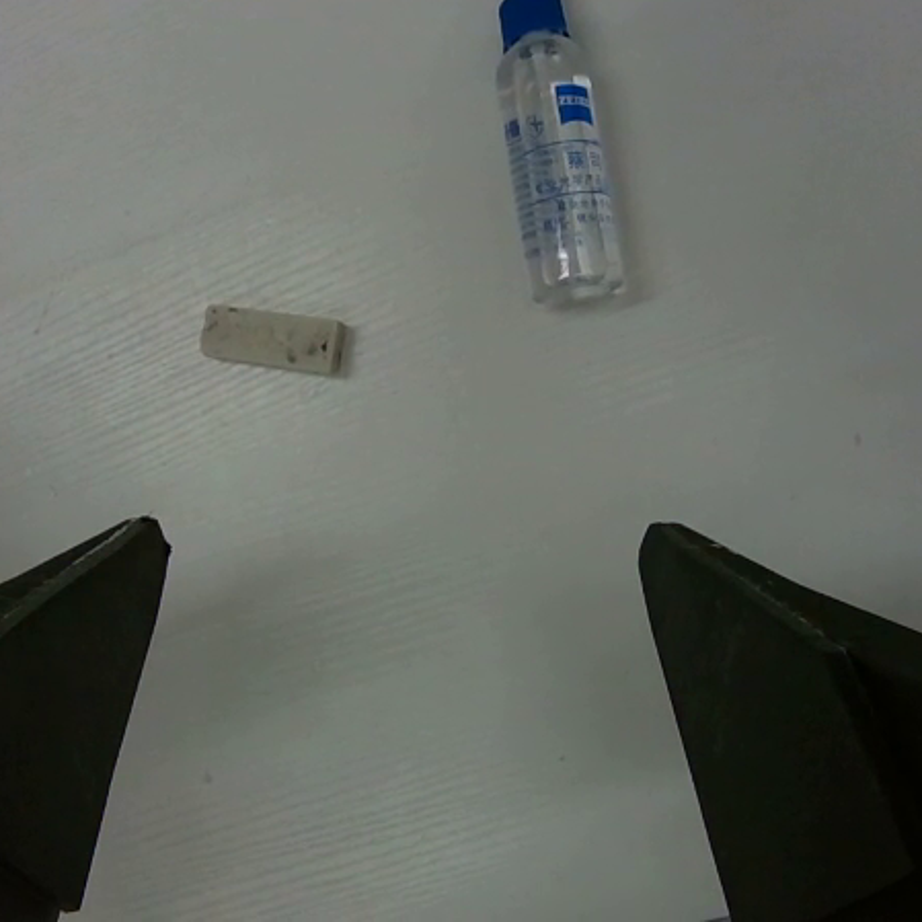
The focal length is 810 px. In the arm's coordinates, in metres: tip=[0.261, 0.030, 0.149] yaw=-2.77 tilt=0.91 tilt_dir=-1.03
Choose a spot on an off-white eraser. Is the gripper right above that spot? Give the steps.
Off-white eraser: pixel (261, 337)
Spot straight below the gripper: (489, 496)
Error right in the picture ≈ -0.084 m
Error up in the picture ≈ 0.060 m
Picture right, in the arm's axes = (cos(yaw), sin(yaw)) = (cos(-2.77), sin(-2.77)) = (-0.932, -0.363)
Picture up, in the arm's axes = (-sin(yaw), cos(yaw)) = (0.363, -0.932)
Move = error right · picture right + error up · picture up = -0.084 · (-0.932, -0.363) + 0.060 · (0.363, -0.932) = (0.100, -0.025) m
New position = tip + move = (0.261, 0.030) + (0.100, -0.025) = (0.361, 0.005) m
Length of the move = √(0.100² + (-0.025)²) = 0.103 m
Lined up (within 0.02 m)? 0.103 ≥ 0.02, so no
